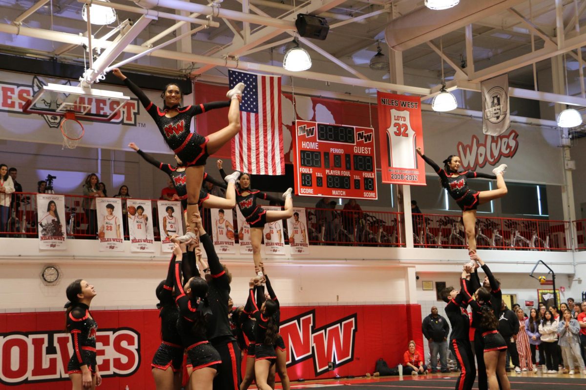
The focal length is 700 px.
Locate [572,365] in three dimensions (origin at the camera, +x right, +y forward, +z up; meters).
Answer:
(7.59, 18.92, -4.64)

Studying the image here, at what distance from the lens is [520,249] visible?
24.8 metres

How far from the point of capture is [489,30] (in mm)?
24750

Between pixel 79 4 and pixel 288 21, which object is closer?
pixel 288 21

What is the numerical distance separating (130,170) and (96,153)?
3.88 ft

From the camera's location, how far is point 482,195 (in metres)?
11.9

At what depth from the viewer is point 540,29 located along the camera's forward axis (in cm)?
1912

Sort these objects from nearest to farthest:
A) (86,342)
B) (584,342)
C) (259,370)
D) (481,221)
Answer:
(86,342), (259,370), (584,342), (481,221)

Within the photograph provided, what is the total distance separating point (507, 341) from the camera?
696 inches

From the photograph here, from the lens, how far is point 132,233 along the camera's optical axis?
17312 millimetres

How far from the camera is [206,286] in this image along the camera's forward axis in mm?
6016

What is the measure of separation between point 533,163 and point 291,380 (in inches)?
481

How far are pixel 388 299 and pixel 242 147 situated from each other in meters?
7.24

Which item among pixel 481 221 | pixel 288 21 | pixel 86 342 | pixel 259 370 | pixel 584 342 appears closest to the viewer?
pixel 86 342

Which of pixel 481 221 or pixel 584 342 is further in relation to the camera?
pixel 481 221

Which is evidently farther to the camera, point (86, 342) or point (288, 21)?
point (288, 21)

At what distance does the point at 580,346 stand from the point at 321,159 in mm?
8808

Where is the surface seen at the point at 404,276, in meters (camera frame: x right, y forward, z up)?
(3.50, 21.81, -2.56)

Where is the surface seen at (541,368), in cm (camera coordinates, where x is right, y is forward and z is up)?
(744, 2080, -520)

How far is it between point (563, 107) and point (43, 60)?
18.8m

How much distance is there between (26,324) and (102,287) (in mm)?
1949

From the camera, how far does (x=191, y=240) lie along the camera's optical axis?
251 inches

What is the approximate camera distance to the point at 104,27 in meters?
18.5
